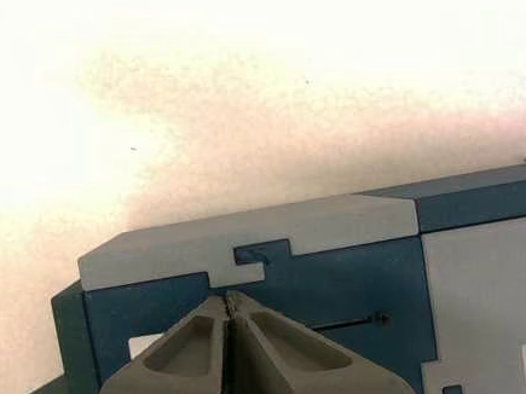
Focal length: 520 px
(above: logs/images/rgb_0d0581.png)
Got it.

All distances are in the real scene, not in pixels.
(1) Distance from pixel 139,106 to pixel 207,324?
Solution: 5.6 inches
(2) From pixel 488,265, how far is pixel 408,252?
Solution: 0.9 inches
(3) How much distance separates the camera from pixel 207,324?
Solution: 4.4 inches
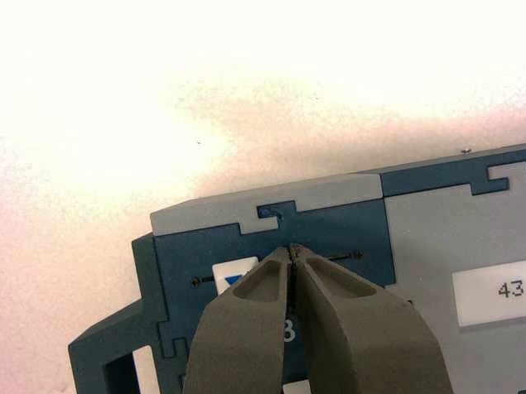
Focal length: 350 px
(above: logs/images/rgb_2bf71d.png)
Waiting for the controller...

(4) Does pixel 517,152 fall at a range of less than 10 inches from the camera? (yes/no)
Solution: Yes
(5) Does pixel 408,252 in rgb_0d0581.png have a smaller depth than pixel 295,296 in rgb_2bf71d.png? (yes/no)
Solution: No
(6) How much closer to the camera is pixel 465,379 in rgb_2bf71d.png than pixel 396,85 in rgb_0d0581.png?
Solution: 3.3 inches
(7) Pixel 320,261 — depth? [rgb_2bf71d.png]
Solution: 4.5 inches
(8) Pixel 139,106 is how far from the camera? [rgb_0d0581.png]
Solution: 8.9 inches
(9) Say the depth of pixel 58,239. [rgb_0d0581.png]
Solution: 8.9 inches
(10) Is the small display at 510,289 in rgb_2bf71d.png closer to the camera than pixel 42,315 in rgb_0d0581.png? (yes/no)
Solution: Yes
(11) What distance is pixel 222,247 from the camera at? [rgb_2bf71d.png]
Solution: 6.0 inches
